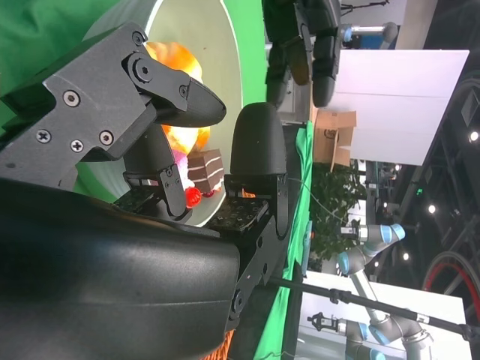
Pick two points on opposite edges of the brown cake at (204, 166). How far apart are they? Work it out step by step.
Real size: about 4.1 cm
Endpoints: (202, 151), (209, 192)
Apparent size = sqrt((209 - 202)^2 + (192 - 151)^2) = 42 px
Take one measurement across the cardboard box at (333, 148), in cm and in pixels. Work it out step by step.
Real size: about 53.8 cm
Endpoints: (332, 170), (335, 112)
Apparent size = sqrt((335 - 332)^2 + (170 - 112)^2) = 58 px
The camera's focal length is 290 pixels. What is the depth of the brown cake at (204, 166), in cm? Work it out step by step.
Depth = focal length * real size / apparent size = 290 * 4.1 / 42 = 28.3 cm
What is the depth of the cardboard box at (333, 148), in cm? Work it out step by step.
Depth = focal length * real size / apparent size = 290 * 53.8 / 58 = 269.0 cm
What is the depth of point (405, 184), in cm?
578.0
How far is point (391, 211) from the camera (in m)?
5.94
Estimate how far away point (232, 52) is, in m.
0.30
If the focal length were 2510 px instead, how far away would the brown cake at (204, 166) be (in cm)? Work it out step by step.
Depth = focal length * real size / apparent size = 2510 * 4.1 / 42 = 245.0 cm
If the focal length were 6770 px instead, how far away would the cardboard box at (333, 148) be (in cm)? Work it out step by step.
Depth = focal length * real size / apparent size = 6770 * 53.8 / 58 = 6279.8 cm
